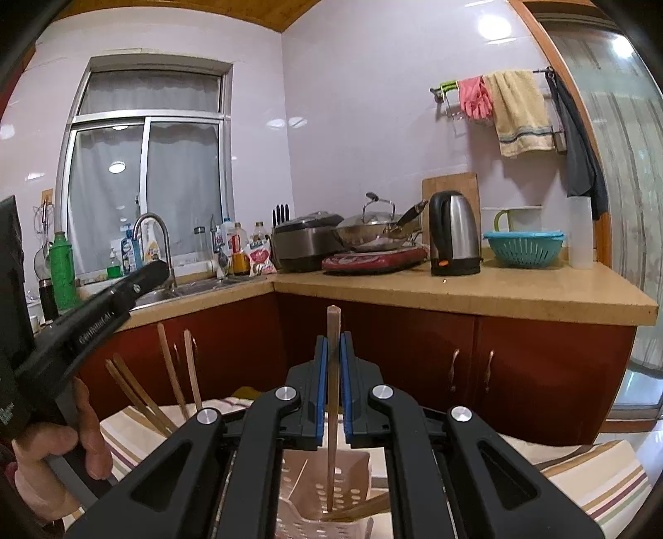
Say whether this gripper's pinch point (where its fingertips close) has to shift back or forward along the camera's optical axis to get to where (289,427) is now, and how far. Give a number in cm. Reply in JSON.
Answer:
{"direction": "back", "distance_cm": 6.3}

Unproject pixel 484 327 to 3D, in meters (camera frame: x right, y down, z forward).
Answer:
(0.298, 0.095, 0.432)

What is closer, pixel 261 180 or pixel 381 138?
pixel 381 138

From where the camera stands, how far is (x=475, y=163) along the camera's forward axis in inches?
32.74

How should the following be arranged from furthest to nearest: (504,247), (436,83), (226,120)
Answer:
(226,120), (436,83), (504,247)

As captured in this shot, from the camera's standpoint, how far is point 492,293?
0.425 metres

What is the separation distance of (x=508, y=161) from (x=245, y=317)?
45.72 inches

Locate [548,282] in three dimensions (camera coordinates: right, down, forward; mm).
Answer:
(478, 7, 415)

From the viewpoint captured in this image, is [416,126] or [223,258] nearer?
[416,126]

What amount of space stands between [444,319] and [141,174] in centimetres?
158.1

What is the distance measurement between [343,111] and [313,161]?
14.92 inches

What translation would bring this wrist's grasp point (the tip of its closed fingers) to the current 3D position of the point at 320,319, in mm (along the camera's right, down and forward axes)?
(-42, 90, 668)

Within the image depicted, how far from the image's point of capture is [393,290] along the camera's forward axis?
0.569 meters

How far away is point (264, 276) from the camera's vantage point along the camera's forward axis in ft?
3.584

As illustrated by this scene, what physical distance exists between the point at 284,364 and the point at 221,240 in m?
0.727

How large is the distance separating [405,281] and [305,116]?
4.684ft

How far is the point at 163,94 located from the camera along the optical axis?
3.608ft

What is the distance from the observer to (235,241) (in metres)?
1.224

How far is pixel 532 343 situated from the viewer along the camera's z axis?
36.0 cm

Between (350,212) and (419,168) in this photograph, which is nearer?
(419,168)

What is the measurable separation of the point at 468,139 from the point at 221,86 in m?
1.725

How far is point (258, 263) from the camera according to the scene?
116.0cm

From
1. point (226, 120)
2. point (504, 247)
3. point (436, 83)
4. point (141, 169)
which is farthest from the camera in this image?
point (226, 120)

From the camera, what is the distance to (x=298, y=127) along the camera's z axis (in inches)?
60.24

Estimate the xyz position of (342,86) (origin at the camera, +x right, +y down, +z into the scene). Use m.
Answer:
(0.056, -1.152, 1.192)

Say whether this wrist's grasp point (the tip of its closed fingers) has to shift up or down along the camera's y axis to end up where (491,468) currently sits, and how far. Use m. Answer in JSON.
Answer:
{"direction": "down", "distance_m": 0.016}

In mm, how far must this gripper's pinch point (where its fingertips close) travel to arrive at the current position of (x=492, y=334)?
434
